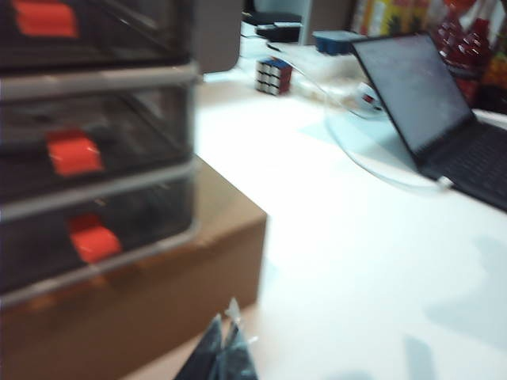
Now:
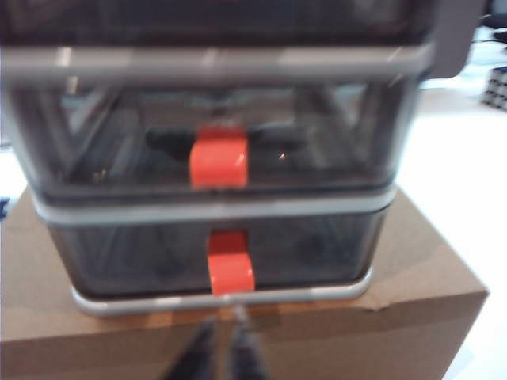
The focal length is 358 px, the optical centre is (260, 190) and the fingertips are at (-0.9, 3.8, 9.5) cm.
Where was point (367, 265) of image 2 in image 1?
[191, 216]
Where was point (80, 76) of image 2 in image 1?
out of view
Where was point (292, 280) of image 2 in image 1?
[142, 240]
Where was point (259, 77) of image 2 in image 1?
[88, 90]
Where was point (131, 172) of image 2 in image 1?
out of view
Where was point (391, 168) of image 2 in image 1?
[190, 143]
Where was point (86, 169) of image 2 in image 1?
out of view
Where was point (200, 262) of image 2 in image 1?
[65, 244]
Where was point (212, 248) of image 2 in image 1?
[73, 229]
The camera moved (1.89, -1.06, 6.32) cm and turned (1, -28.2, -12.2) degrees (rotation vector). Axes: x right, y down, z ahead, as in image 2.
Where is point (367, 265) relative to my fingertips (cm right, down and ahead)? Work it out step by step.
Same point in image 1: (191, 216)
Lens distortion: small
Corrected for the turn = (191, 216) rotated by (-1, 28.2, 12.2) degrees = (365, 227)
Shift in y = 227 − 265 = -38 px
Pixels from centre = 227 − 190 = 37 px
Depth = (focal length × move down − pixels from centre × move ahead) ÷ shift = (358 × (-1.06) − 37 × 6.32) ÷ (-38) = (-379.48 − 233.84) ÷ (-38) = -613.32 ÷ (-38) = 16.1 cm
Right of the camera = (x − centre x) × depth ÷ focal length = (367 − 260) × 16.1 ÷ 358 = 4.8 cm
Down from the camera = (y − centre y) × depth ÷ focal length = (265 − 190) × 16.1 ÷ 358 = 3.4 cm
Offset = (right, down, depth) − fingertips = (4.8, 3.4, 16.1) − (-0.9, 3.8, 9.5) = (5.7, -0.4, 6.6) cm
Is that point where the fingertips would close? no
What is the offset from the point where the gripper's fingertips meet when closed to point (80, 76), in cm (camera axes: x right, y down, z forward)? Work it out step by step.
Same point in image 1: out of view, so can't triangulate
Estimated depth ≈ 10.3 cm
Right of the camera = (x − centre x) × depth ÷ focal length = (80 − 260) × 10.3 ÷ 358 = -5.2 cm
Down from the camera = (y − centre y) × depth ÷ focal length = (76 − 190) × 10.3 ÷ 358 = -3.3 cm
Offset = (right, down, depth) − fingertips = (-5.2, -3.3, 10.3) − (-0.9, 3.8, 9.5) = (-4.3, -7.1, 0.8) cm
Is that point where the fingertips would close? no
